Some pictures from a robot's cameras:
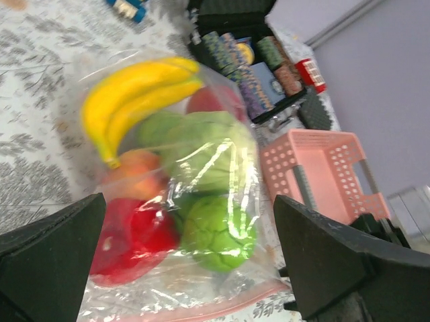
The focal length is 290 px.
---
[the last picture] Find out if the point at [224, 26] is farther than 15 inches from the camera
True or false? True
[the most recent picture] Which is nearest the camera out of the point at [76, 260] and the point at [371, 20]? point at [76, 260]
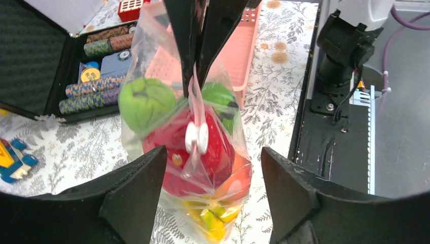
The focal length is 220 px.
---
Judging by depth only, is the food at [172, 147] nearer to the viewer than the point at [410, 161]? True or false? True
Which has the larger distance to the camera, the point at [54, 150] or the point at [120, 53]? point at [120, 53]
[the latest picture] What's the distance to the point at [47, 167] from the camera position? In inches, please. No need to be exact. 19
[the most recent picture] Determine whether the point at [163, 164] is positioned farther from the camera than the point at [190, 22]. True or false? True
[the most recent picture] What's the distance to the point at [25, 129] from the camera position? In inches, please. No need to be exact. 21
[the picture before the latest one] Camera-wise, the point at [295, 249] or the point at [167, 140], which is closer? point at [295, 249]
